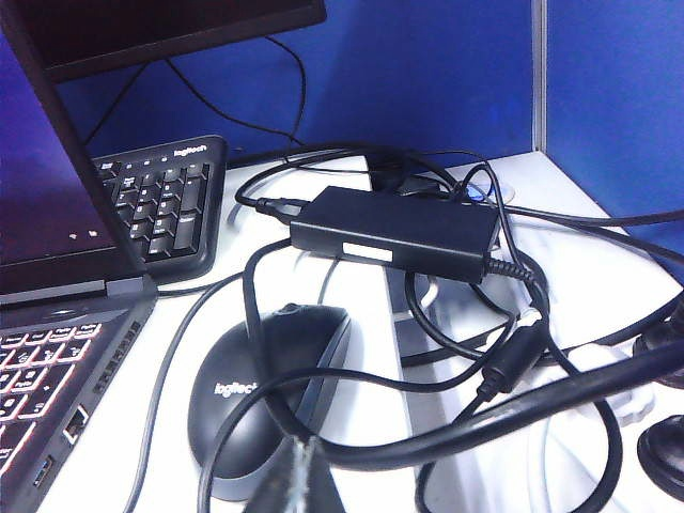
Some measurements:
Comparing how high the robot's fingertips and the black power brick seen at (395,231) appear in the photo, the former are lower.
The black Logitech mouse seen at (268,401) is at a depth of 17.2 cm.
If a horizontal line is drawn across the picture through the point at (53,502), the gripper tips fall above it.
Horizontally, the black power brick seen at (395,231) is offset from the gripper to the right.
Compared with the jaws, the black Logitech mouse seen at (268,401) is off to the left.
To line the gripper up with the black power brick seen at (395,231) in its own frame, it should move 3.5 cm right and 6.8 cm down.
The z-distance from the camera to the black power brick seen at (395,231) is 31.2 cm.
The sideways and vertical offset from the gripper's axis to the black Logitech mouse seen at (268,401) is 2.0 cm left and 5.3 cm down.
